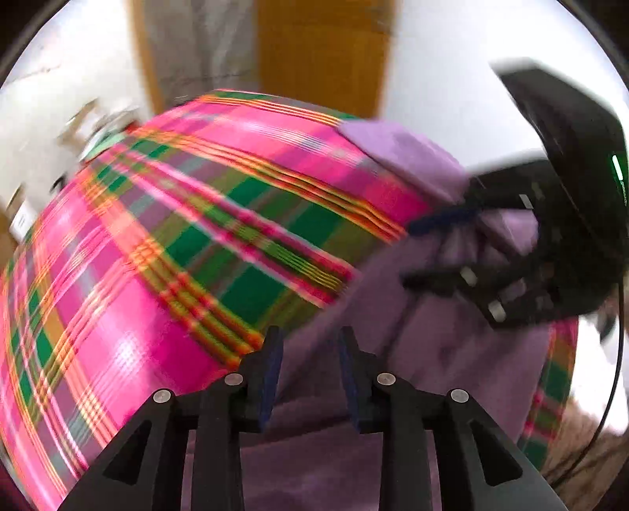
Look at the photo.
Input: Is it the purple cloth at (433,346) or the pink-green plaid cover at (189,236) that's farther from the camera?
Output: The pink-green plaid cover.
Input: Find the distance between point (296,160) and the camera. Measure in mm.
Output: 240 millimeters.
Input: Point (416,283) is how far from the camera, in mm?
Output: 145 millimeters.
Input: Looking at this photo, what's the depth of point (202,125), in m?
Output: 0.297 meters.
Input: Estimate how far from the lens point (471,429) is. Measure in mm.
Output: 51 millimeters.
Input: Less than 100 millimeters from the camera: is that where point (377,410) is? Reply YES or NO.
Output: YES.
